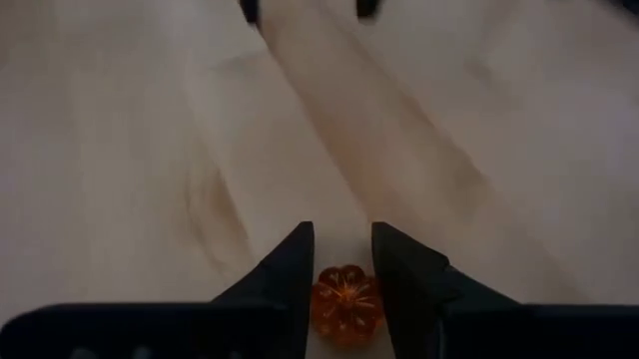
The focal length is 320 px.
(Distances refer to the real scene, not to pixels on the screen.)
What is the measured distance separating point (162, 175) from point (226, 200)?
0.02 metres

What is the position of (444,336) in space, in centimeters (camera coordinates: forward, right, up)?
(6.1, 2.3, -2.9)

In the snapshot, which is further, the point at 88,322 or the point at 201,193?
the point at 201,193

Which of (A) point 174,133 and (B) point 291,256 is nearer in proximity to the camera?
(B) point 291,256

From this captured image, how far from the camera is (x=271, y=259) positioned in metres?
0.08

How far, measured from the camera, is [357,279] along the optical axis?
8.9 cm

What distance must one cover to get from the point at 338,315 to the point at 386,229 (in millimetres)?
29

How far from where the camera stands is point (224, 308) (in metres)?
0.04

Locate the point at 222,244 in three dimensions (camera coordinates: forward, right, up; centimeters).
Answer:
(9.6, -3.0, -1.8)

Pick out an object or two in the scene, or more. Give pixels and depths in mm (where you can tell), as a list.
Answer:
- small orange pumpkin trinket (346, 301)
- bench (131, 150): 109 mm

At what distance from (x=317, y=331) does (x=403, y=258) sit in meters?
0.03

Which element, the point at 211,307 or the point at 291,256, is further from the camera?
the point at 291,256

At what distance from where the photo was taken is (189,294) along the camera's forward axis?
8.9 centimetres

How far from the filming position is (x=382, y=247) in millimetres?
93

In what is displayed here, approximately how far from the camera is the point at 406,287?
7.8 cm

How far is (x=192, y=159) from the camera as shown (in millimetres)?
107

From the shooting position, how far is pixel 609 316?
3.6 centimetres
